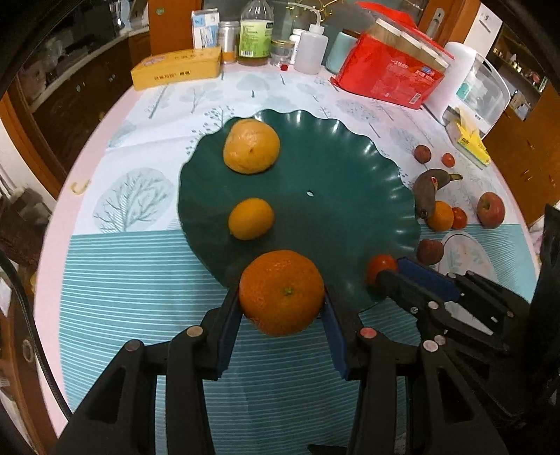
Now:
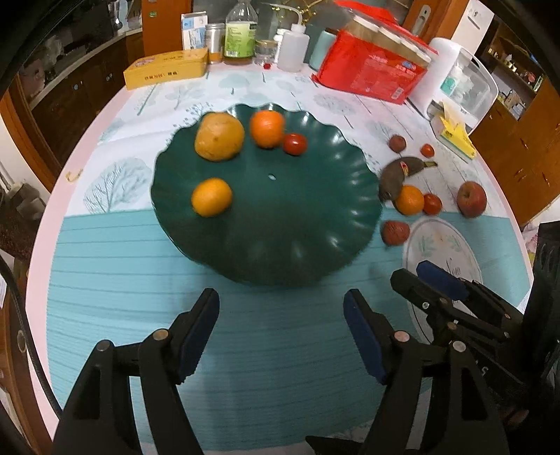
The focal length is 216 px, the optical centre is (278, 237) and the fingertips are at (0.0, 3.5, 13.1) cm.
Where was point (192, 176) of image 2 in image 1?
[221, 191]
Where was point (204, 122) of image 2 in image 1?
[233, 130]
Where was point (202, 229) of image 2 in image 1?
[239, 254]
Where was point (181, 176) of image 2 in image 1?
[209, 191]
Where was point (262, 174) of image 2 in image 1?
[299, 190]
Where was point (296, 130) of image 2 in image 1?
[329, 140]
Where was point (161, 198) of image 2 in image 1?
[190, 217]
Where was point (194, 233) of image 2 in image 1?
[231, 258]
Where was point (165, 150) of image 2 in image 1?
[188, 161]
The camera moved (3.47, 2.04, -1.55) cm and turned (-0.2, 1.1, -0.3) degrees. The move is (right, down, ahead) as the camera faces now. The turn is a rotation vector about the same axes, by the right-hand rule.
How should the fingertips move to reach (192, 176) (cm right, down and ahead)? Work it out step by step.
Match in image 1: (221, 191)
Lens distortion: too large to triangulate
Depth by eye: about 20.7 cm
Right of the camera: about -9.1 cm
Down from the camera: about -6.4 cm
From the fingertips = (right, down, depth) - fingertips = (-9.1, -6.4, 20.7) - (0.0, 3.5, 13.1) = (-9.1, -9.9, 7.6) cm
Between the fingers? no
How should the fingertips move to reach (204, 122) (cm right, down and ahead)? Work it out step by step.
Match in image 1: (233, 130)
Lens distortion: too large to triangulate
Depth by eye: about 18.7 cm
Right of the camera: about -7.6 cm
Down from the camera: about -11.6 cm
From the fingertips = (right, down, depth) - fingertips = (-7.6, -11.6, 18.7) - (0.0, 3.5, 13.1) = (-7.6, -15.1, 5.6) cm
Between the fingers? no
